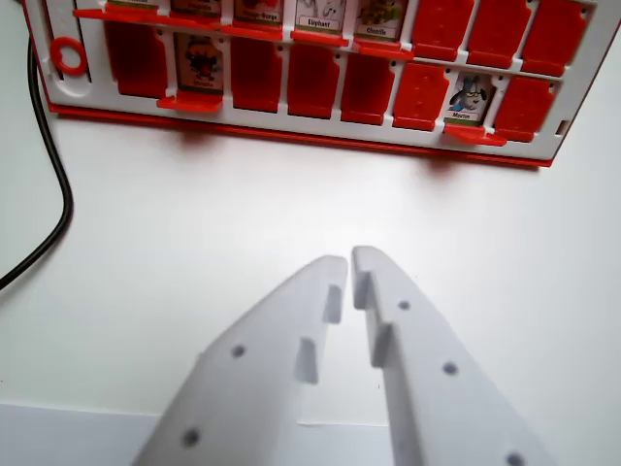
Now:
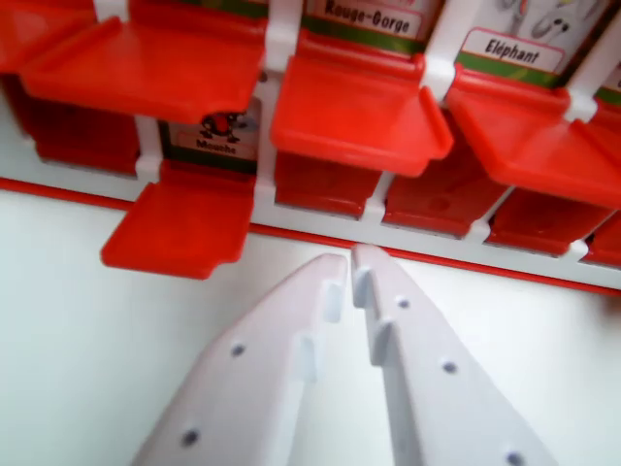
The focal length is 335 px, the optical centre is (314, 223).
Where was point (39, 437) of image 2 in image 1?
[103, 252]
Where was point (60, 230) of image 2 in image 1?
[122, 140]
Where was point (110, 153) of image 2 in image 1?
[154, 86]
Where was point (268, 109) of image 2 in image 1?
[226, 55]
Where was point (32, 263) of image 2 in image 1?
[106, 156]
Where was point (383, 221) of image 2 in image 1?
[288, 114]
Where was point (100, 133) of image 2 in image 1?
[151, 75]
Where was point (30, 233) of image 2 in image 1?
[105, 142]
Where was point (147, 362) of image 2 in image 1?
[169, 205]
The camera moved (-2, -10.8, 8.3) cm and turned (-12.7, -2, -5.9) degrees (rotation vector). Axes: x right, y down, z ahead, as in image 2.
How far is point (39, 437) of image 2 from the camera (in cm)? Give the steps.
In image 1: (103, 252)
Lens distortion: small
Corrected for the turn = (103, 252) rotated by (12.7, 2, 5.9) degrees = (118, 156)
Shift in y = 156 − 437 = -281 px
Pixels from centre = 156 − 223 = -67 px
Depth = (focal length × move down − pixels from centre × move ahead) ÷ shift = (335 × (-10.8) − (-67) × 8.3) ÷ (-281) = (-3618 − (-556.1)) ÷ (-281) = -3061.9 ÷ (-281) = 10.9 cm
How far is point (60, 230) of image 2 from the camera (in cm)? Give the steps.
In image 1: (122, 140)
Lens distortion: small
Corrected for the turn = (122, 140) rotated by (12.7, 2, 5.9) degrees = (135, 37)
Shift in y = 37 − 230 = -193 px
Pixels from centre = 37 − 223 = -186 px
Depth = (focal length × move down − pixels from centre × move ahead) ÷ shift = (335 × (-10.8) − (-186) × 8.3) ÷ (-193) = (-3618 − (-1543.8)) ÷ (-193) = -2074.2 ÷ (-193) = 10.7 cm
